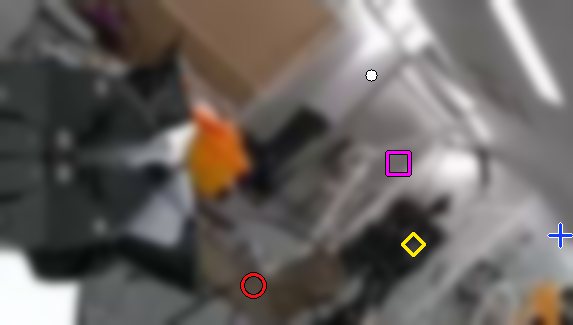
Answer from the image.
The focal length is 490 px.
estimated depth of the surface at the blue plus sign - 22 ft
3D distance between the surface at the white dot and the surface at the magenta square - 3 ft
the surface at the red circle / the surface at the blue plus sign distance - 20 ft
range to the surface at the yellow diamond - 10 ft
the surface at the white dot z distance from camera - 18 ft
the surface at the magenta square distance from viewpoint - 17 ft
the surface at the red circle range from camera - 6 ft
